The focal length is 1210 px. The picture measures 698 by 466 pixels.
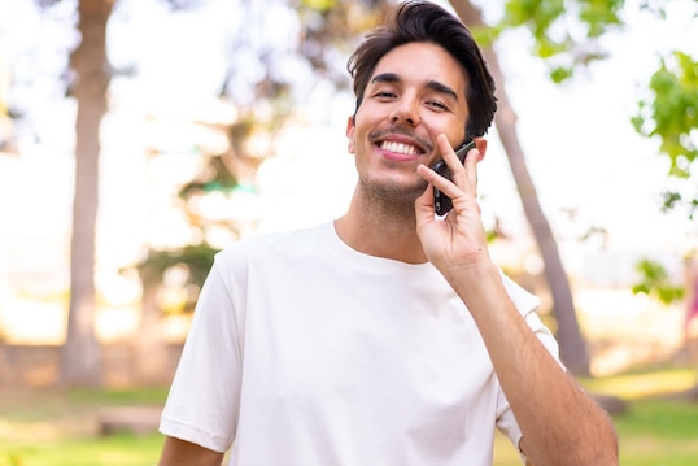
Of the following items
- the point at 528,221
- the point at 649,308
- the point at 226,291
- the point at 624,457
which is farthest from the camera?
the point at 649,308

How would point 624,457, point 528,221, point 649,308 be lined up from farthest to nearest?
1. point 649,308
2. point 528,221
3. point 624,457

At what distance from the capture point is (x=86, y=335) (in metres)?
18.5

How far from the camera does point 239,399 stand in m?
2.59

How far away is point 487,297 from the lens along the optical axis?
2455mm

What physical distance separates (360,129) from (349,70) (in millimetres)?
319

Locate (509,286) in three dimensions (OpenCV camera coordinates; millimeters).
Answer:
(358, 119, 2699)

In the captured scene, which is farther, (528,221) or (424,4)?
(528,221)

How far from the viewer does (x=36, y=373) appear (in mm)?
19110

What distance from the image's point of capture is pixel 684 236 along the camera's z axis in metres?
5.27

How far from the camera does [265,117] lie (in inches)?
834

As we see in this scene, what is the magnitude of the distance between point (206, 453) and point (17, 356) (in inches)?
676

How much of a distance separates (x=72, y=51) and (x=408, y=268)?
17374 millimetres

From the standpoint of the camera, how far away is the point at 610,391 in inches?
699

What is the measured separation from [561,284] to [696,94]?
48.3ft

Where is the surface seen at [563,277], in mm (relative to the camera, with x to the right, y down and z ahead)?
(3379, 694, 18986)

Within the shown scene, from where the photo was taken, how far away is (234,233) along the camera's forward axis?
1880 cm

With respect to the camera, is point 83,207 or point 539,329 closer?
point 539,329

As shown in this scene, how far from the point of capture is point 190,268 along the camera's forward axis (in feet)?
55.8

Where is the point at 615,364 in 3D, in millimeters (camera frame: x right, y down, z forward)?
(4806, 2362, 21728)

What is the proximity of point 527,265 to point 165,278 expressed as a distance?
319 inches

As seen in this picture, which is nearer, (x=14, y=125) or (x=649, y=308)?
(x=14, y=125)

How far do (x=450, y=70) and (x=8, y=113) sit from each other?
16.0 meters
